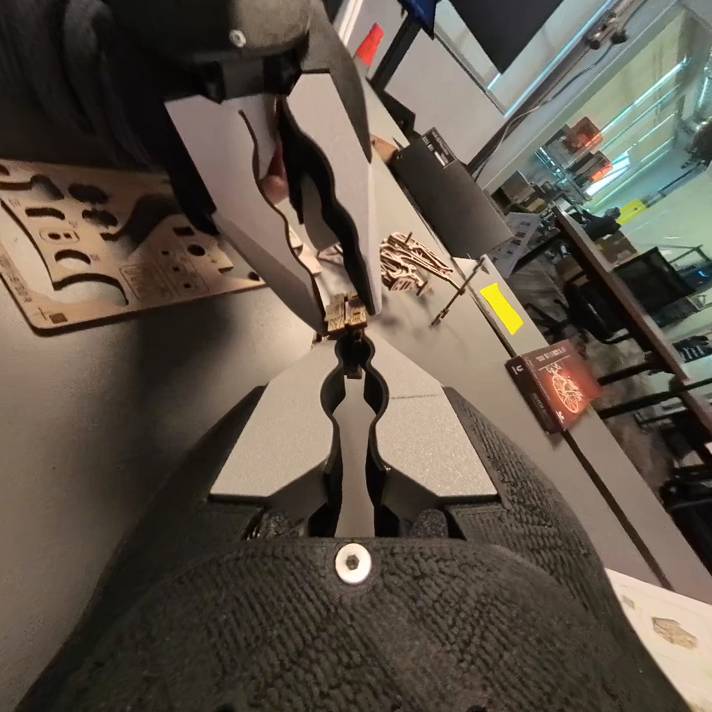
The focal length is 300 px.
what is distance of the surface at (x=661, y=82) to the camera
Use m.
4.504 m.
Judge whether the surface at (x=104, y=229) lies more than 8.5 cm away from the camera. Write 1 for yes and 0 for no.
1
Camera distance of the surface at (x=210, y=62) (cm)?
I'd estimate 11.2 cm.
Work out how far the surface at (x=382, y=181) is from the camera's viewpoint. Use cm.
Around 41.5 cm.
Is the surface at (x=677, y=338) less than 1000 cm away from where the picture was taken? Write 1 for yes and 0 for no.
1
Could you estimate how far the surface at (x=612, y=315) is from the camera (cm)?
It's about 237.0 cm away.
